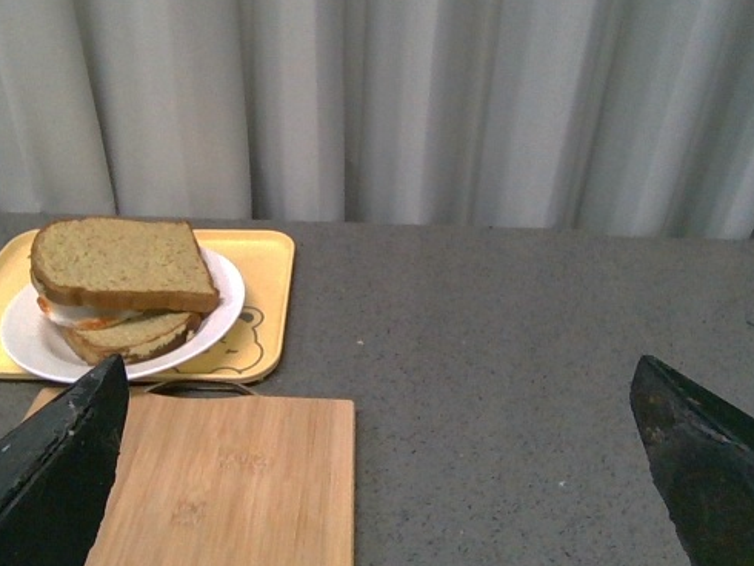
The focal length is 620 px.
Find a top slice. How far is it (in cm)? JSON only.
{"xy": [108, 263], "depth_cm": 49.6}
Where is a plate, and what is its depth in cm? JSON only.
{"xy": [33, 342], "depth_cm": 49.4}
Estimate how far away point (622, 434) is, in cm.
44.5
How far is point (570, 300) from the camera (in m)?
0.59
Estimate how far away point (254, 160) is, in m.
0.72
